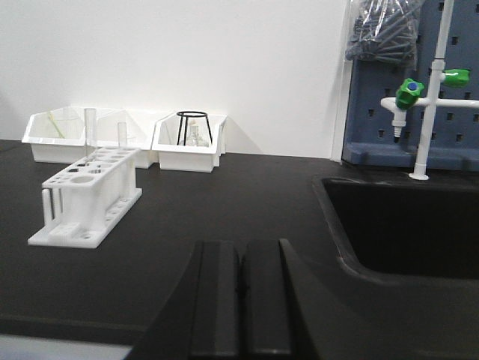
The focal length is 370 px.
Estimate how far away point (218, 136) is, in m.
0.915
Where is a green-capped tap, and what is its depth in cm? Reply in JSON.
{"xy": [408, 93], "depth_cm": 68.7}
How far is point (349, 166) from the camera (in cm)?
100.0
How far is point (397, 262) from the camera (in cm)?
92.3
